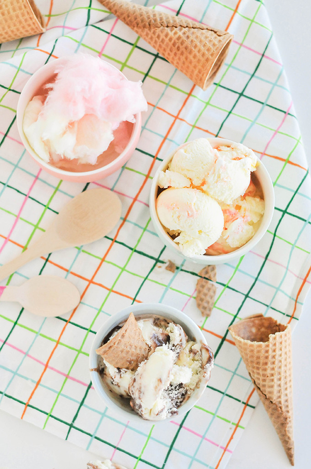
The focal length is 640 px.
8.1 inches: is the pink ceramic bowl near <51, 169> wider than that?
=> nope
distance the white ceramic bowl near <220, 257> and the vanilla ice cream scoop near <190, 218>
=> 1.7 inches
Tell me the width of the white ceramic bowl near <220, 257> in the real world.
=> 3.9 inches
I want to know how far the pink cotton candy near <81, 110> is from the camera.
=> 19.4 inches
